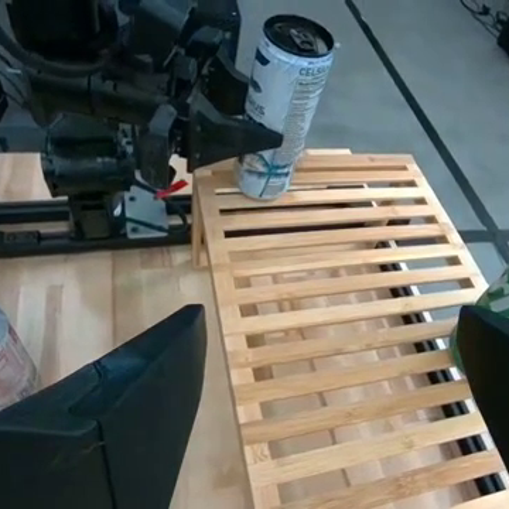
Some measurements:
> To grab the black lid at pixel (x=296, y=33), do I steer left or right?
left
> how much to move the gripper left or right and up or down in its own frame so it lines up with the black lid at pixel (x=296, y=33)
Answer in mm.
15 mm to the left and 87 mm up
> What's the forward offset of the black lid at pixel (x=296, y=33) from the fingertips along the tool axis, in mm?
281 mm
